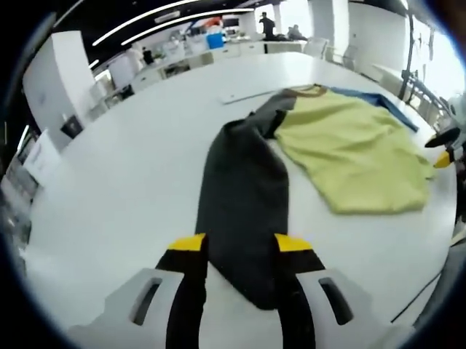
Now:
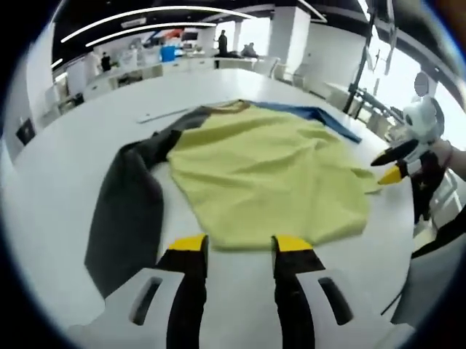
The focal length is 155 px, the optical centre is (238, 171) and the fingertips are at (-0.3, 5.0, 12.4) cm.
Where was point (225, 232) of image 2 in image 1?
[339, 199]
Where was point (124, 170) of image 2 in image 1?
[232, 146]
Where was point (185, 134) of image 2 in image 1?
[288, 114]
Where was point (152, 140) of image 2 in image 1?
[258, 119]
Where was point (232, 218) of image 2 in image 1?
[343, 188]
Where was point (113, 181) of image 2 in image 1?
[222, 156]
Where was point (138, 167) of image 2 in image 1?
[257, 142]
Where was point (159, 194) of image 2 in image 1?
[281, 167]
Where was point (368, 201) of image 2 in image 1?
[427, 184]
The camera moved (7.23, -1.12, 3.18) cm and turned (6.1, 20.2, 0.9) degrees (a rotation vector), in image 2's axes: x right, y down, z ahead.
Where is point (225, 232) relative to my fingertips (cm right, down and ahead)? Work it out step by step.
Same point in image 1: (339, 199)
Lens distortion: too large to triangulate
Estimated depth ≈ 14.2 cm
Right of the camera ≈ -1.3 cm
Down from the camera ≈ 5.9 cm
From the fingertips = (right, down, depth) − fingertips = (-1.3, 5.9, 14.2) − (-0.3, 5.0, 12.4) = (-1.0, 0.9, 1.8) cm
Is that point where the fingertips would close? no
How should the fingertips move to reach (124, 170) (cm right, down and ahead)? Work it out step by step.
Same point in image 1: (232, 146)
Lens distortion: too large to triangulate
Estimated depth ≈ 15.2 cm
Right of the camera ≈ -14.1 cm
Down from the camera ≈ -0.1 cm
From the fingertips = (right, down, depth) − fingertips = (-14.1, -0.1, 15.2) − (-0.3, 5.0, 12.4) = (-13.8, -5.1, 2.8) cm
Is that point where the fingertips would close? no
